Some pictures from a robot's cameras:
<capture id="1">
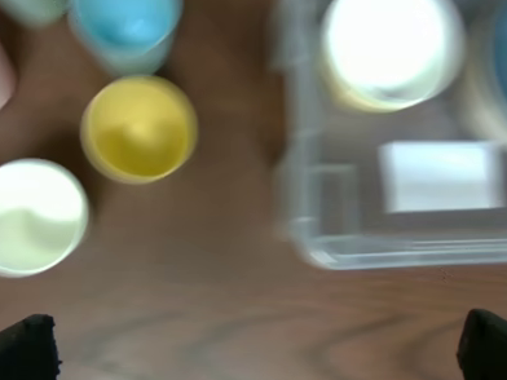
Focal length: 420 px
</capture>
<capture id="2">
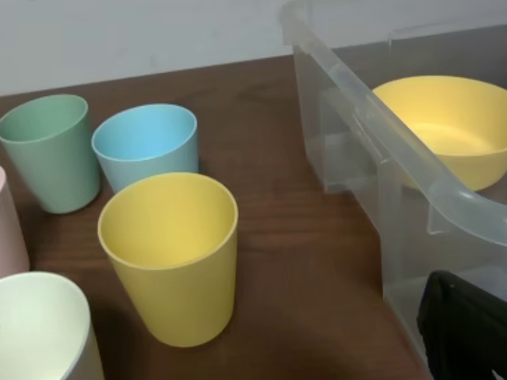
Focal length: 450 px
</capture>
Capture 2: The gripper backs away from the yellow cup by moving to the right.
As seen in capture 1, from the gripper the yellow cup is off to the left.
